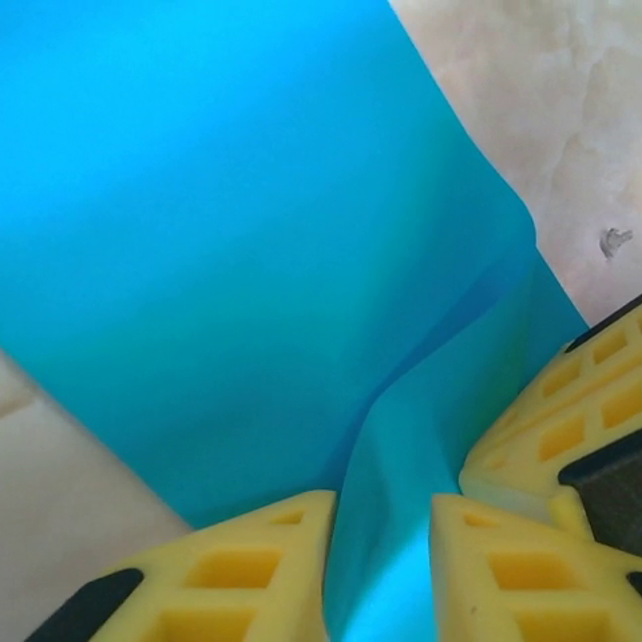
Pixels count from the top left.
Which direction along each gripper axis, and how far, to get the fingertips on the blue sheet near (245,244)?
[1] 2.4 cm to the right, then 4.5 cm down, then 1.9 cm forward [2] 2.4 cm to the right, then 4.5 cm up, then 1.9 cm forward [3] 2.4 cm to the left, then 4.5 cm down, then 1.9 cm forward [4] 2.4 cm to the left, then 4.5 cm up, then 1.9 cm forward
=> 4
